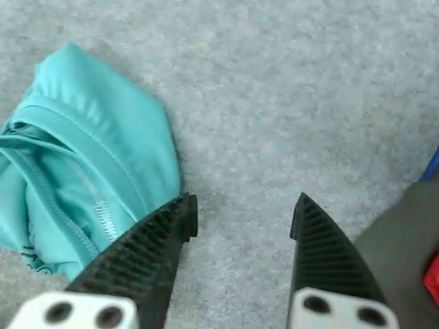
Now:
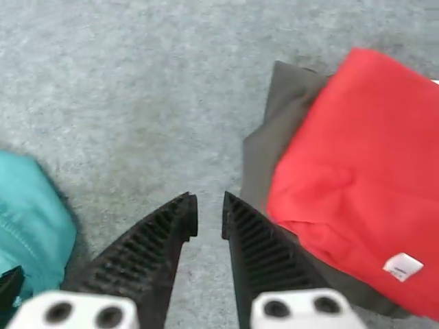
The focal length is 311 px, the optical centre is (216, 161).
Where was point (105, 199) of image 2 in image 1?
[221, 176]
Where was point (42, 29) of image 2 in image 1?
out of view
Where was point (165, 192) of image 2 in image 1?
[287, 192]
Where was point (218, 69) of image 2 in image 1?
[400, 86]
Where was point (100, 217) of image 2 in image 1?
[208, 192]
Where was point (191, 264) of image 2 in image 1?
[283, 273]
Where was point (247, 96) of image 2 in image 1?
[417, 128]
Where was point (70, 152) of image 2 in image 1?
[204, 112]
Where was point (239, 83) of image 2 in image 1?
[414, 110]
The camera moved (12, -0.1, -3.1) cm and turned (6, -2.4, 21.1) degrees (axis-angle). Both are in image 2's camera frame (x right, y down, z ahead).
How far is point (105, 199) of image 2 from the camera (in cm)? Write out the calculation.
Match in image 1: (221, 176)
Lens distortion: small
With the camera's turn undone = (221, 176) rotated by (-6, 2.4, -21.1) degrees = (245, 203)
Shift in x = 245 - 105 = 140 px
Pixels from centre = 245 - 216 = 29 px
Depth = (focal length * move right - pixels from centre * move ahead) / shift = (311 * 12 - 29 * (-3.1)) / 140 = (3732 - (-89.9)) / 140 = 3821.9 / 140 = 27.3 cm
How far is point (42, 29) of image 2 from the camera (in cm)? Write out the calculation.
Match in image 1: out of view, so can't triangulate
Depth: about 27.1 cm
